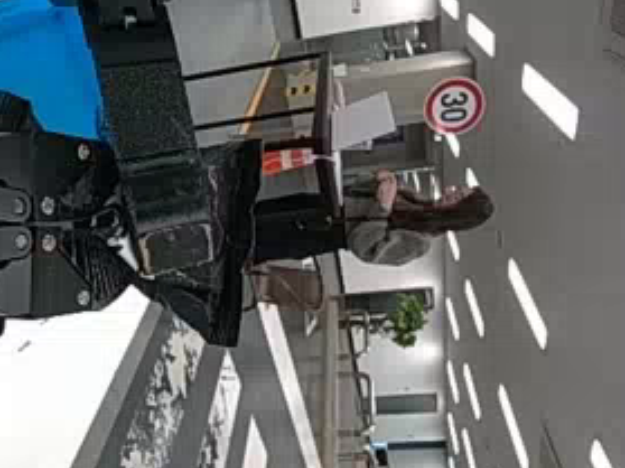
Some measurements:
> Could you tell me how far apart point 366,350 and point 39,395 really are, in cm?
809cm
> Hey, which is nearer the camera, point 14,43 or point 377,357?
Point 14,43
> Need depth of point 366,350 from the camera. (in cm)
826cm
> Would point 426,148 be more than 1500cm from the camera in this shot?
No
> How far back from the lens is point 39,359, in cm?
47cm
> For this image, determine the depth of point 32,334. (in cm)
46cm
